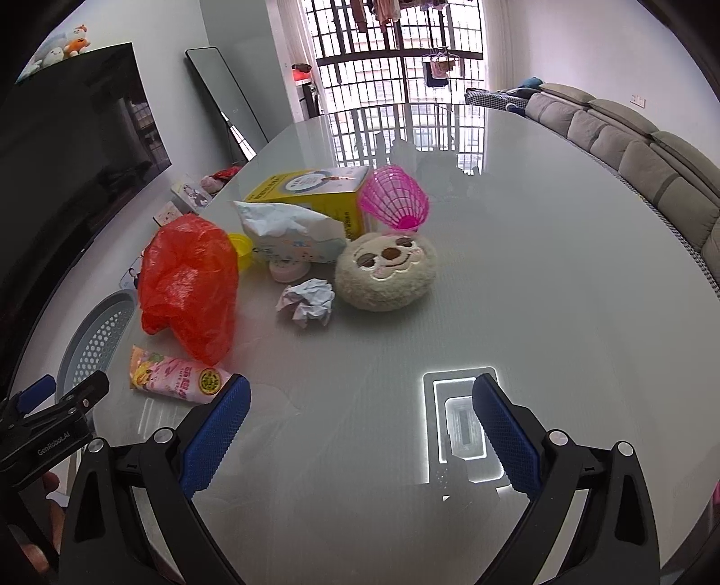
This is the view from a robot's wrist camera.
greater camera distance (the yellow box located at (328, 191), the red plastic bag located at (188, 275)): yellow box
lens-to-plush toy located at (381, 273) distance (metres): 0.181
3D dist the plush toy located at (381, 273) to the red plastic bag located at (188, 275) (metres): 0.121
the plush toy located at (381, 273) grip opening (metres): 0.071
